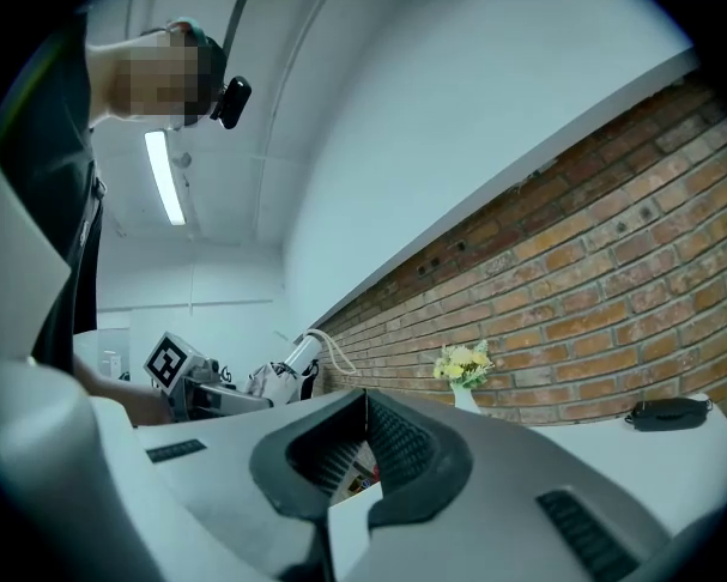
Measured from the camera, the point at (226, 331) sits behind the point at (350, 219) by 118.1 centimetres.
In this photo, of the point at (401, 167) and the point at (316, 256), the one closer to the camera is the point at (401, 167).
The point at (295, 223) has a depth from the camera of 204.0 centimetres.
